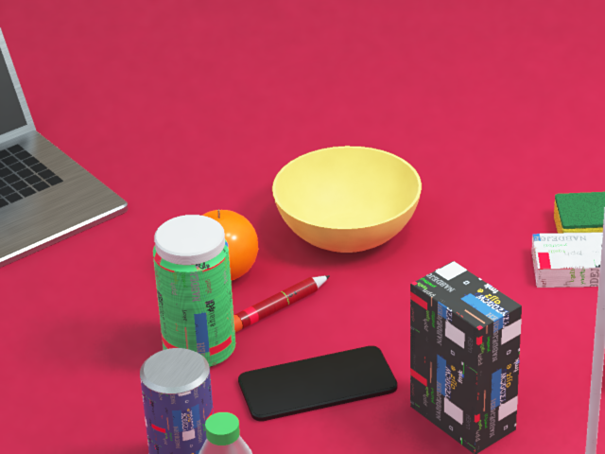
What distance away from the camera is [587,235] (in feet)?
6.30

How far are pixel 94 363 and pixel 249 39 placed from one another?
0.72m

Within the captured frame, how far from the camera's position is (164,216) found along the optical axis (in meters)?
2.03

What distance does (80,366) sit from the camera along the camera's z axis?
1.81 m

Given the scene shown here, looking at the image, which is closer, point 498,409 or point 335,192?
point 498,409

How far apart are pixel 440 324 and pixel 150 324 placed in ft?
1.23

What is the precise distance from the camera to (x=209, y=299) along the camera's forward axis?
1743mm

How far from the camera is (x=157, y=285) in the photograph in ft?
5.76

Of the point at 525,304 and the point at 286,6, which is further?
the point at 286,6

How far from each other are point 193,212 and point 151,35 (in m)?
0.45

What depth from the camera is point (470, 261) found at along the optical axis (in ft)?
6.35

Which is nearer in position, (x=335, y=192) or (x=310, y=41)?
(x=335, y=192)

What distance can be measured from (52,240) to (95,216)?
63 mm

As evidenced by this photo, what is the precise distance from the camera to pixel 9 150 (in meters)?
2.14

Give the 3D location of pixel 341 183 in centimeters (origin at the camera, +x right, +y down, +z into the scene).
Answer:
(4.7, -5.2, 203.1)

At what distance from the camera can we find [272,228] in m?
2.00

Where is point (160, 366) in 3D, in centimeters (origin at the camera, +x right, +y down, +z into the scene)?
(-13.4, 13.2, 161.2)

